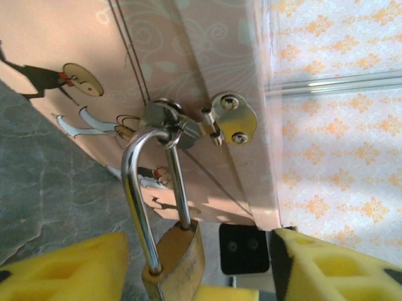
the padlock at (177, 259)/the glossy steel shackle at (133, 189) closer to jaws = the padlock
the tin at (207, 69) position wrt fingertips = 0.1 centimeters to the right, 6.3 centimeters up, 0.3 centimeters back
